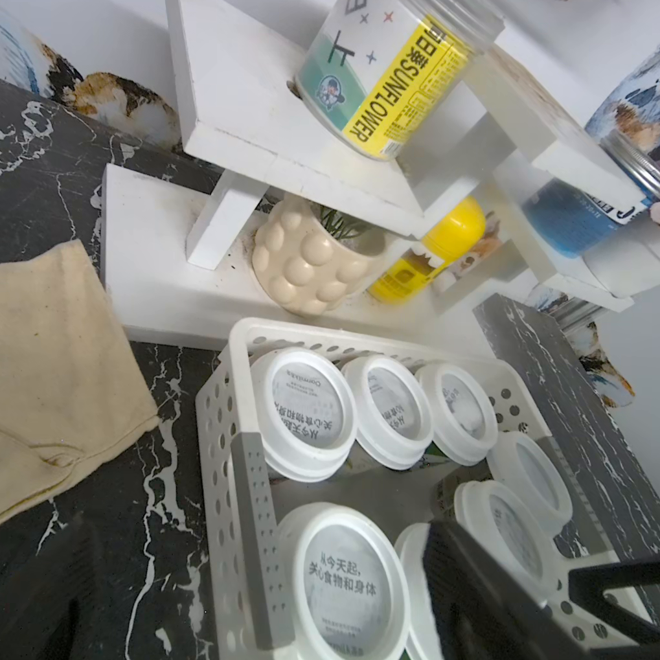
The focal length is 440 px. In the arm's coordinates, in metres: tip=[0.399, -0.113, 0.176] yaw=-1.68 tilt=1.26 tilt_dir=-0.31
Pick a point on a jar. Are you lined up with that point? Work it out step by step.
Jar: at (406, 28)
Going straight down, the gripper lands at: (85, 637)
Offset right in the picture ≈ 0.045 m
Offset up in the picture ≈ 0.212 m
Picture right, in the arm's axes = (cos(yaw), sin(yaw)) = (cos(-1.68), sin(-1.68)) = (-0.109, -0.994)
Picture up, in the arm's axes = (-sin(yaw), cos(yaw)) = (0.994, -0.109)
Move = offset right × picture right + offset up × picture up = 0.045 × (-0.109, -0.994) + 0.212 × (0.994, -0.109) = (0.206, -0.068) m
Target = tip + move = (0.399, -0.113) + (0.206, -0.068) = (0.605, -0.181) m
Distance to move = √(0.206² + (-0.068)²) = 0.217 m
Lined up (within 0.02 m)? 0.217 ≥ 0.02, so no
